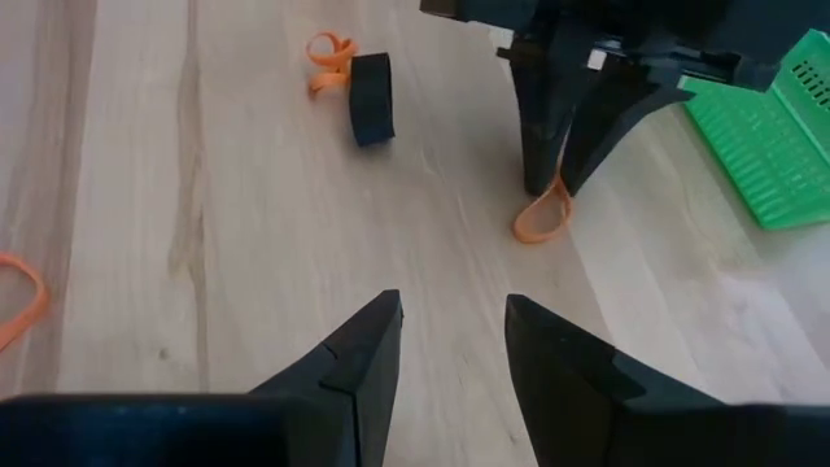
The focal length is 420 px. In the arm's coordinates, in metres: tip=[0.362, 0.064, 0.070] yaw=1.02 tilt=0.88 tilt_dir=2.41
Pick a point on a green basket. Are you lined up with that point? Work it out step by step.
Green basket: pixel (765, 130)
Going straight down, the gripper lands at: (402, 368)
Error right in the picture ≈ 0.230 m
Error up in the picture ≈ 0.155 m
Picture right, in the arm's axes = (cos(yaw), sin(yaw)) = (cos(1.02), sin(1.02)) = (0.523, 0.852)
Picture up, in the arm's axes = (-sin(yaw), cos(yaw)) = (-0.852, 0.523)
Move = error right × picture right + error up × picture up = 0.230 × (0.523, 0.852) + 0.155 × (-0.852, 0.523) = (-0.012, 0.277) m
Target = tip + move = (0.362, 0.064) + (-0.012, 0.277) = (0.350, 0.341) m
Distance to move = √((-0.012)² + 0.277²) = 0.277 m
Lined up (within 0.02 m)? 0.277 ≥ 0.02, so no
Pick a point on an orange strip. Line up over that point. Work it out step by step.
Orange strip: pixel (33, 311)
Going straight down, the gripper lands at: (402, 368)
Error right in the picture ≈ -0.138 m
Error up in the picture ≈ 0.010 m
Picture right, in the arm's axes = (cos(yaw), sin(yaw)) = (cos(1.02), sin(1.02)) = (0.523, 0.852)
Picture up, in the arm's axes = (-sin(yaw), cos(yaw)) = (-0.852, 0.523)
Move = error right × picture right + error up × picture up = -0.138 × (0.523, 0.852) + 0.010 × (-0.852, 0.523) = (-0.081, -0.112) m
Target = tip + move = (0.362, 0.064) + (-0.081, -0.112) = (0.281, -0.048) m
Distance to move = √((-0.081)² + (-0.112)²) = 0.138 m
Lined up before the move (within 0.02 m)? 0.138 ≥ 0.02, so no
